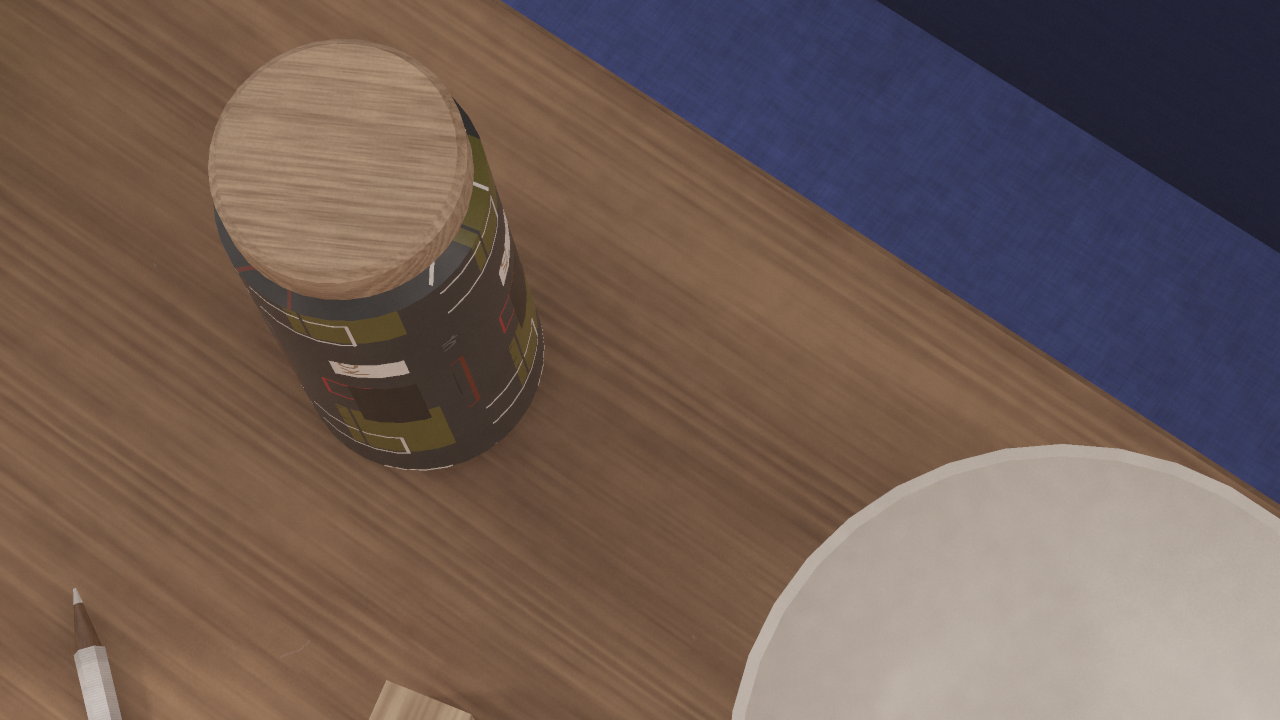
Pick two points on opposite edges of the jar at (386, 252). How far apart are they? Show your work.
Physical size ≈ 6.0 cm
Edges: (252, 297), (504, 214)
Size in the image = √((504 − 252)² + (297 − 214)²) = 265 px
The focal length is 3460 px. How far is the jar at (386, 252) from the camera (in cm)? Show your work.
Distance = focal length × physical size / size in the image = 3460 × 6.0 / 265 = 78.3 cm
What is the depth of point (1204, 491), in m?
0.80
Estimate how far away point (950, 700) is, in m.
0.84
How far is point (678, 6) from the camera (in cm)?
157.7
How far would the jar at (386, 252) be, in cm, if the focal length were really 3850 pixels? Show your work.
Distance = focal length × physical size / size in the image = 3850 × 6.0 / 265 = 87.2 cm
